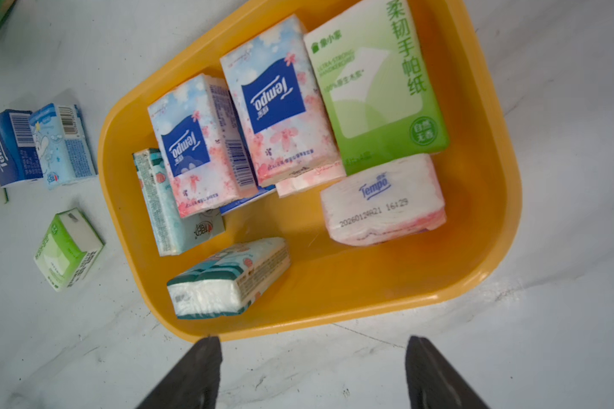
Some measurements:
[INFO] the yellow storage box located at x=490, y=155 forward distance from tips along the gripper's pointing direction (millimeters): 58
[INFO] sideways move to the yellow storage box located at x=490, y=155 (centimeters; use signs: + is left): -7.7
